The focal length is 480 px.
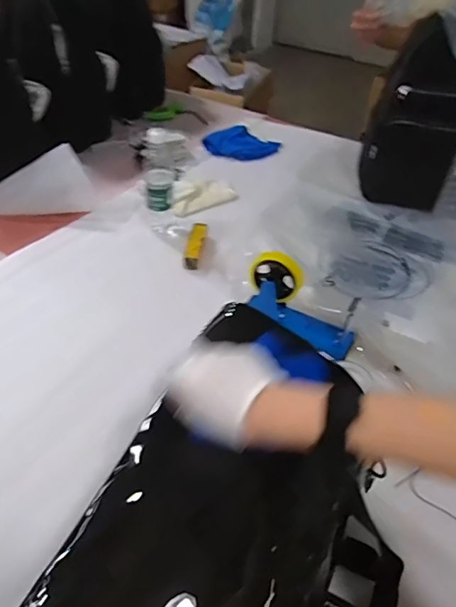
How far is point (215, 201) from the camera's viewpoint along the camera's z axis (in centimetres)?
118.0

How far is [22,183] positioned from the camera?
44.23 inches

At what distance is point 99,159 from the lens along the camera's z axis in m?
1.336

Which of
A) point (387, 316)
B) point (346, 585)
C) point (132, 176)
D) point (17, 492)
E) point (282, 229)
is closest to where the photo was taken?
point (346, 585)

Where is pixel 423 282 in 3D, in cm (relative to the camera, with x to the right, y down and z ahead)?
(40.2, -4.2, 102.9)

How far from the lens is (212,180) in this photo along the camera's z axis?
1242mm

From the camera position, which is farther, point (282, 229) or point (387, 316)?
point (282, 229)

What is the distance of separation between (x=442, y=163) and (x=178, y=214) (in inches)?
23.92

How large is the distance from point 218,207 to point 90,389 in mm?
550

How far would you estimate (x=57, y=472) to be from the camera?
773 mm

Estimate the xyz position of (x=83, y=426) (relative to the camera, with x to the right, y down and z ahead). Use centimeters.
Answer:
(-25.6, 21.8, 82.7)

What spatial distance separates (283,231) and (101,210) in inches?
16.69

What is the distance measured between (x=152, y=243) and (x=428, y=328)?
58.5 centimetres

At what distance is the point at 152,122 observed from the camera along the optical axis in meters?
1.521

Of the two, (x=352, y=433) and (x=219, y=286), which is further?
(x=219, y=286)

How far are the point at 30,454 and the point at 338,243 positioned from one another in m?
0.758

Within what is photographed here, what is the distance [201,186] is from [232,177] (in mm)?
92

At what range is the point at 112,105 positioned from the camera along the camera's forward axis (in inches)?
58.39

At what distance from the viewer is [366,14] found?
1.166m

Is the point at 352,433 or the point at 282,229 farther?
the point at 282,229

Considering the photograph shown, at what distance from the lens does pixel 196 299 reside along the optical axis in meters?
0.956

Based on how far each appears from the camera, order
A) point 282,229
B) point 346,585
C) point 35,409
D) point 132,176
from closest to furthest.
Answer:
1. point 346,585
2. point 35,409
3. point 282,229
4. point 132,176

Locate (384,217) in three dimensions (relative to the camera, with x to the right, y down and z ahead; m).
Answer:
(0.373, -0.205, 1.200)
